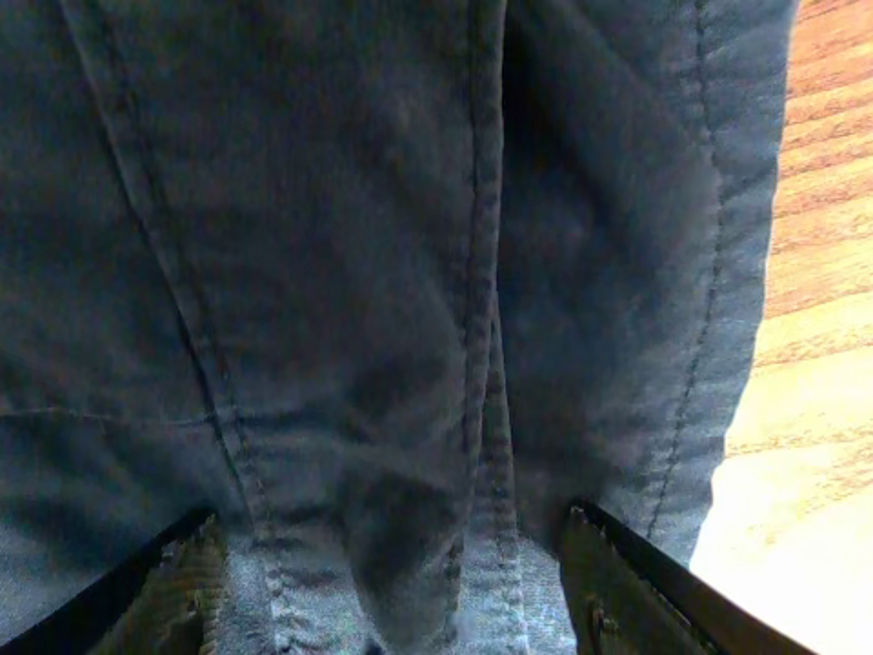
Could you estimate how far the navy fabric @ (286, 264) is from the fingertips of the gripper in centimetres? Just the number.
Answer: 4.7
